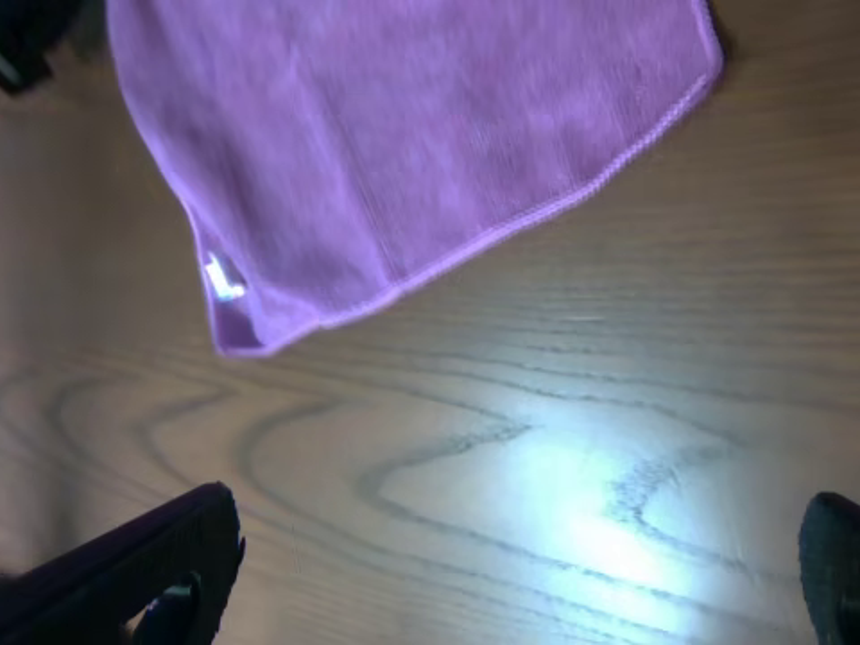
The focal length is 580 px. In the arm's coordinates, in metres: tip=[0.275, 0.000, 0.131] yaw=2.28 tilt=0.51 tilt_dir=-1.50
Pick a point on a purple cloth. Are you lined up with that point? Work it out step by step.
Purple cloth: pixel (373, 131)
Spot straight below the gripper: (670, 366)
Gap right in the picture: about -0.137 m
Gap up in the picture: about 0.098 m
Picture right, in the arm's axes = (cos(yaw), sin(yaw)) = (cos(2.28), sin(2.28)) = (-0.651, 0.759)
Picture up, in the arm's axes = (-sin(yaw), cos(yaw)) = (-0.759, -0.651)
Move = gap right * picture right + gap up * picture up = -0.137 * (-0.651, 0.759) + 0.098 * (-0.759, -0.651) = (0.015, -0.168) m
Goal = tip + move = (0.275, 0.000) + (0.015, -0.168) = (0.290, -0.168) m
Distance to move = sqrt(0.015^2 + (-0.168)^2) = 0.169 m
Lined up (within 0.02 m)? 0.169 >= 0.02, so no
